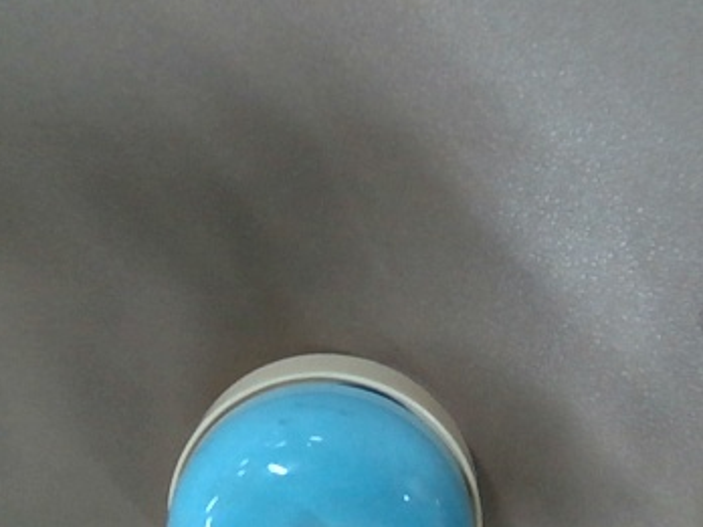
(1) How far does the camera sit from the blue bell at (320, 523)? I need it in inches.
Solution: Roughly 5.1 in from the viewpoint.
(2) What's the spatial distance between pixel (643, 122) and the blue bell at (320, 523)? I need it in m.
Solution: They're about 0.098 m apart.
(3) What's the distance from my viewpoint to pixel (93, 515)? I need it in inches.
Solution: The depth is 6.7 in.
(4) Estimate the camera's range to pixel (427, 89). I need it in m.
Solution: Approximately 0.154 m.
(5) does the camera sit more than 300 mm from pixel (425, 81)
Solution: No.
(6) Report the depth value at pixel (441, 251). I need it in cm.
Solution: Estimated at 15.8 cm.
